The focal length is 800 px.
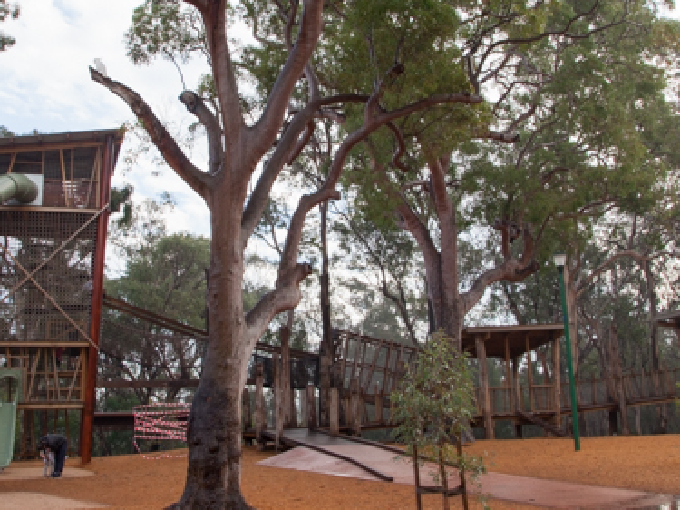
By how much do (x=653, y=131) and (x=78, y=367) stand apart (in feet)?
54.2

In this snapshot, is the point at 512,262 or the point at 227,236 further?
the point at 512,262

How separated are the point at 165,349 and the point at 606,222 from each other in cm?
1862

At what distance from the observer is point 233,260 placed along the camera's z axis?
34.7ft

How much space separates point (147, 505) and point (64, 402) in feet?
23.5

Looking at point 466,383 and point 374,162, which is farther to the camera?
point 374,162

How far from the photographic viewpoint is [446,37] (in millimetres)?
12072

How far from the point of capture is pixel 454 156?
78.9 ft

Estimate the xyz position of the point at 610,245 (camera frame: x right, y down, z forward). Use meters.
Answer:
(10.97, -0.41, 33.13)

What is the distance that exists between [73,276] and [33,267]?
2.94ft

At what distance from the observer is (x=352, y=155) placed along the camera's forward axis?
1948cm

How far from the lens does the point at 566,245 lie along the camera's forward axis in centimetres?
2255

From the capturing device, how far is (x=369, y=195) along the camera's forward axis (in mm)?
18789

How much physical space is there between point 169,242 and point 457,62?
2426cm

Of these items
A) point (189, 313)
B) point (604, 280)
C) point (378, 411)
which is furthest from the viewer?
point (604, 280)

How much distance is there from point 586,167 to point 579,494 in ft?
35.5

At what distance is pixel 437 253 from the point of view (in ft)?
70.1

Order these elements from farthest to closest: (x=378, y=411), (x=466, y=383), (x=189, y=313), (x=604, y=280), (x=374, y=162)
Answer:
(x=604, y=280)
(x=189, y=313)
(x=378, y=411)
(x=374, y=162)
(x=466, y=383)

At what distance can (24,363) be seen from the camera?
1770cm

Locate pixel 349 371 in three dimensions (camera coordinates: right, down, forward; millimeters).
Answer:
(231, 3127, 22115)

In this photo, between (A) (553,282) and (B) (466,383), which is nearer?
(B) (466,383)

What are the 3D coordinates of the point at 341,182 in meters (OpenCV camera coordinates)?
(0.04, -1.86, 20.31)

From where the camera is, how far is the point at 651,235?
25143mm
